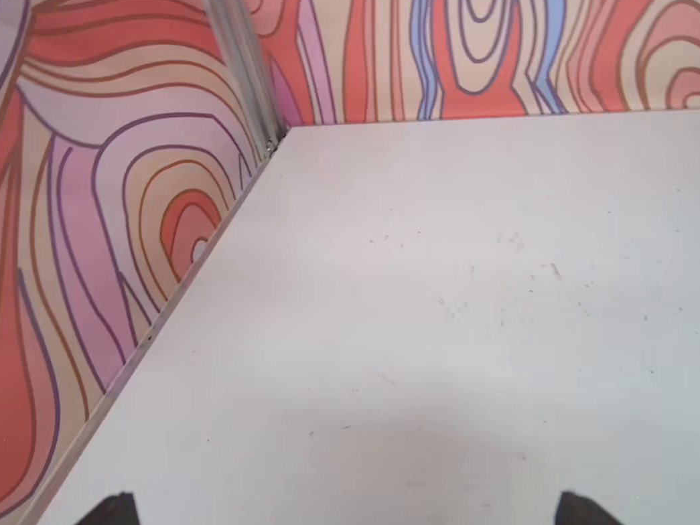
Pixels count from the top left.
* **real distance the spot at pixel (5,181) to the spot at pixel (450,22):** 16.9 inches
* **the spot at pixel (607,136) distance to camera:** 17.0 inches
* **viewer distance to the spot at pixel (446,460):** 10.2 inches
* **larger camera distance the spot at pixel (5,181) or the spot at pixel (336,174):** the spot at pixel (336,174)
* **the spot at pixel (443,466) z distance from camera:** 10.1 inches
